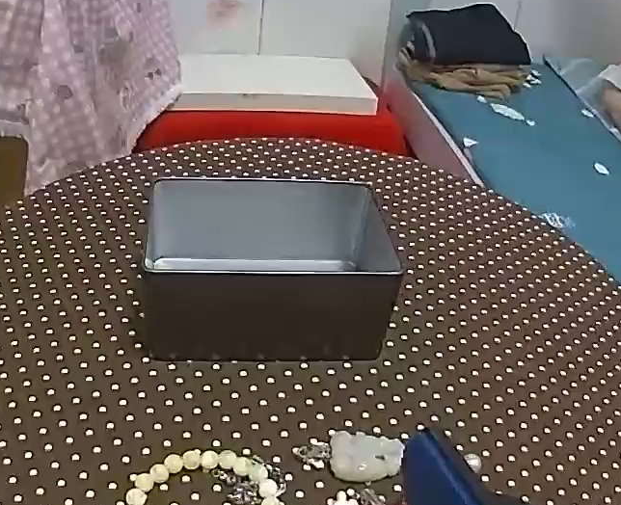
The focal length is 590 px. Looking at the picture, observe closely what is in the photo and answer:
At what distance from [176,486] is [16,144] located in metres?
0.897

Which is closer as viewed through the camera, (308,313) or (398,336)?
(308,313)

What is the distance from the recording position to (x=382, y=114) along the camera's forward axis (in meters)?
1.564

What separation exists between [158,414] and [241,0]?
1.534 meters

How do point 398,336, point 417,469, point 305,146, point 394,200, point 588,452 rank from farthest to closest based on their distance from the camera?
point 305,146 > point 394,200 > point 398,336 > point 588,452 > point 417,469

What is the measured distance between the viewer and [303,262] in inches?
17.14

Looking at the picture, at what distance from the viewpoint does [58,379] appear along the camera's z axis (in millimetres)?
323

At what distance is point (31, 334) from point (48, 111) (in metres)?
0.641

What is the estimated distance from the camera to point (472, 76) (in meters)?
1.529

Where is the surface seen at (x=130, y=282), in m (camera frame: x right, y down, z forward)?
(-0.124, 0.021, 0.399)

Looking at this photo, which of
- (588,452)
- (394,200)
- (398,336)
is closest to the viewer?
(588,452)

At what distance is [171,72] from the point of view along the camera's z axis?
143.0 cm

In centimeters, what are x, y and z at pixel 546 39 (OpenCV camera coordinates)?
(81.5, -69.5, 180.4)

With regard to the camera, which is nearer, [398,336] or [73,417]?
[73,417]

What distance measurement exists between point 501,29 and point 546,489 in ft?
4.911

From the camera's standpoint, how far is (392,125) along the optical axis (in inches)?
60.96

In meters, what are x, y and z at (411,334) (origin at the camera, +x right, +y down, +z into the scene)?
(0.069, 0.054, 0.396)

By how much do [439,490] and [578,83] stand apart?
6.288 feet

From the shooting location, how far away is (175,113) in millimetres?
1422

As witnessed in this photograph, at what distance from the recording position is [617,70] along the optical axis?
1.522 m

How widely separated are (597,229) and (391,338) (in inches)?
35.64

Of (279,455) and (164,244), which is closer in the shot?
(279,455)

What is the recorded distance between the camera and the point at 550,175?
125.6 cm
